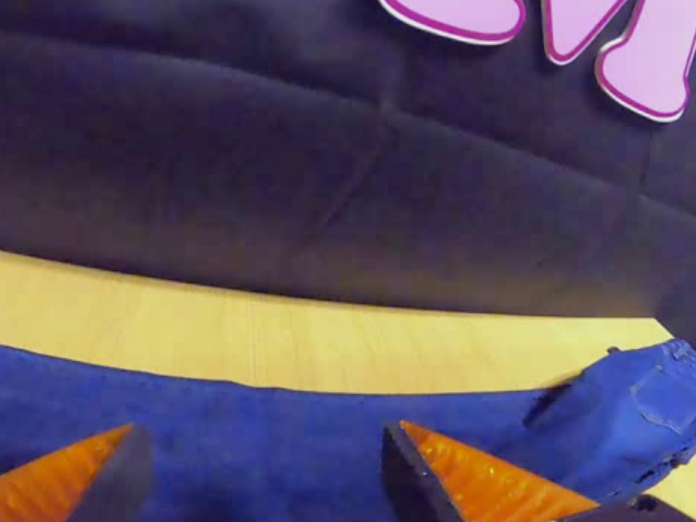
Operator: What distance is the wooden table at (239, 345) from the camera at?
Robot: Close to 40.4 centimeters.
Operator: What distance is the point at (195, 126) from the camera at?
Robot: Close to 31.8 centimeters.
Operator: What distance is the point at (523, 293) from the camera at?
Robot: Close to 54.9 centimeters.
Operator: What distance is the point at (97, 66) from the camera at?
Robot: Close to 26.3 centimeters.
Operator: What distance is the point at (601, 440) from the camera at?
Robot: Close to 36.6 centimeters.
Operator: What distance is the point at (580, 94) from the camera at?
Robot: Close to 35.2 centimeters.
